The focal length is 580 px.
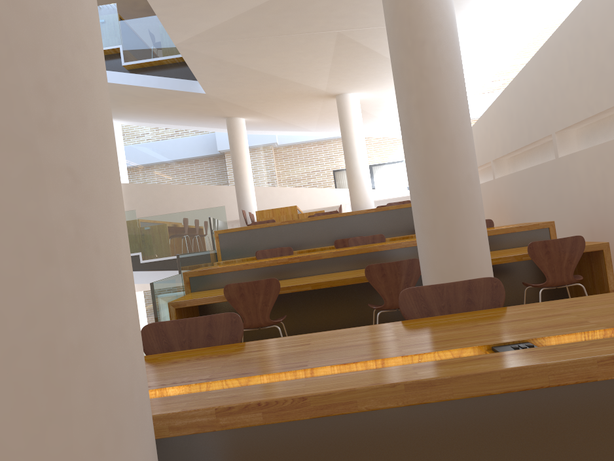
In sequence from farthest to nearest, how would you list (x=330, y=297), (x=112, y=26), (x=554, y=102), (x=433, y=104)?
(x=112, y=26) → (x=554, y=102) → (x=330, y=297) → (x=433, y=104)

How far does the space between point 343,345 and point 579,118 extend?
4583mm

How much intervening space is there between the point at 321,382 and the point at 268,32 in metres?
6.34

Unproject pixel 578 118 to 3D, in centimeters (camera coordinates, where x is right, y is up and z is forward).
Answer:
(250, 104, 534)

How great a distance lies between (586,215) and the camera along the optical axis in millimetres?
5465

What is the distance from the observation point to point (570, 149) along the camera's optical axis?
5888 mm

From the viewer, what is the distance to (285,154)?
594 inches

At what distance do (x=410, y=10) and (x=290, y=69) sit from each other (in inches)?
215

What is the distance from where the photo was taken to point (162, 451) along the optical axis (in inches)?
47.4

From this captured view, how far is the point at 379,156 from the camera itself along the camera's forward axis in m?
15.0

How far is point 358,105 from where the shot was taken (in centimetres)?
1065

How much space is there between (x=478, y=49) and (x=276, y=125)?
6.58m

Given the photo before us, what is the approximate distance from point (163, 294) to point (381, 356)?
2972mm

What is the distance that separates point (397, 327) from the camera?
1830 mm

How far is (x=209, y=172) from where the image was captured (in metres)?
15.1

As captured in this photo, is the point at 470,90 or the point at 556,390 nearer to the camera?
the point at 556,390

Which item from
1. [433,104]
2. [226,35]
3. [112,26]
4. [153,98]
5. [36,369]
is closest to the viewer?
[36,369]

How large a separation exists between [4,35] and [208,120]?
13.3 meters

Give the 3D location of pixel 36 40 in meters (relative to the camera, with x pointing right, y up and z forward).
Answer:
(-0.39, 0.28, 0.84)

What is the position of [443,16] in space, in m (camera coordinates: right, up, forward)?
(0.81, 1.27, 3.43)

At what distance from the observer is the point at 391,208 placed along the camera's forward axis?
7746 mm

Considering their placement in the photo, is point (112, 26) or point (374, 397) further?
point (112, 26)

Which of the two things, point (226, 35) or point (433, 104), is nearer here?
point (433, 104)
